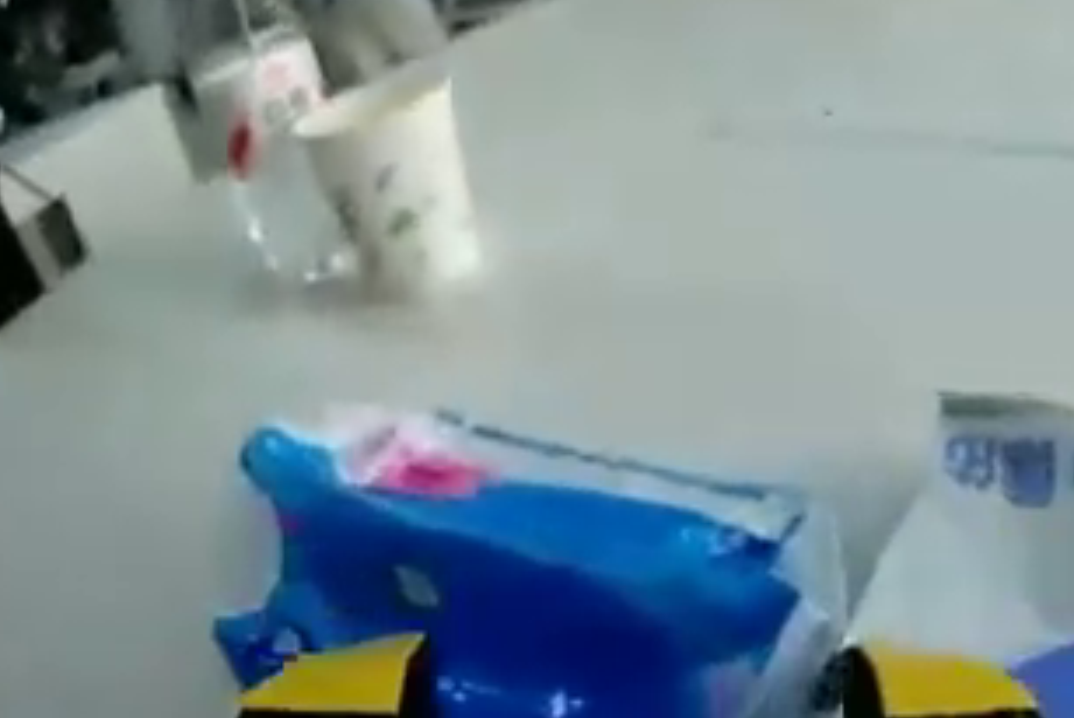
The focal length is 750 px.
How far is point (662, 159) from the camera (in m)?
0.374
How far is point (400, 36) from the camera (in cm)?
256.3
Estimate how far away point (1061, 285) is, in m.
0.225
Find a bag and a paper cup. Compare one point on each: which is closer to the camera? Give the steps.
Bag: at (631, 618), depth ≈ 12.2 cm
Paper cup: at (383, 145), depth ≈ 26.2 cm
Compare the depths: 12.2 < 26.2
Closer: bag
